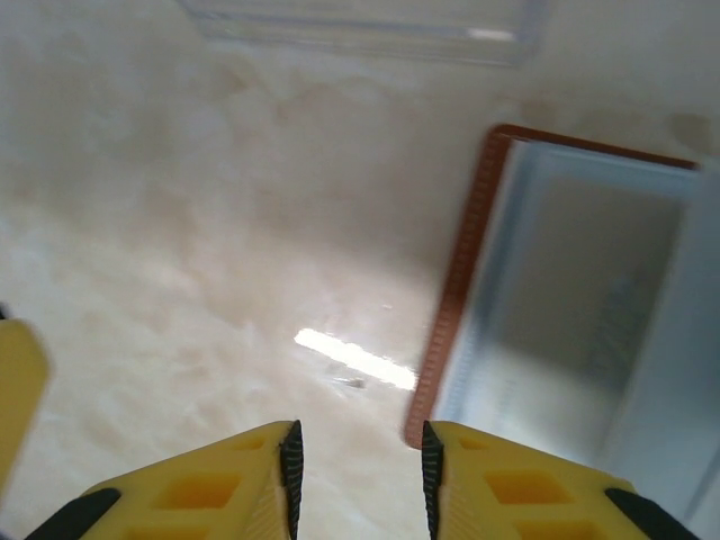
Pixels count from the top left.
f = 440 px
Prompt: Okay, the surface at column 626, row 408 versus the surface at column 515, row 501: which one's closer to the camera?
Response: surface at column 515, row 501

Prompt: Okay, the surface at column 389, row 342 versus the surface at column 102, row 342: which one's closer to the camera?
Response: surface at column 389, row 342

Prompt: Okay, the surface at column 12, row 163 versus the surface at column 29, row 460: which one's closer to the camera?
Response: surface at column 12, row 163

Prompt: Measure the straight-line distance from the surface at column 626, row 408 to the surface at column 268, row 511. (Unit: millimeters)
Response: 108

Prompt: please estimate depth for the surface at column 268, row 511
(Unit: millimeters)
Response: 71

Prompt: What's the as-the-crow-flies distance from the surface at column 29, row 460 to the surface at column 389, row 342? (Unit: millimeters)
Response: 205

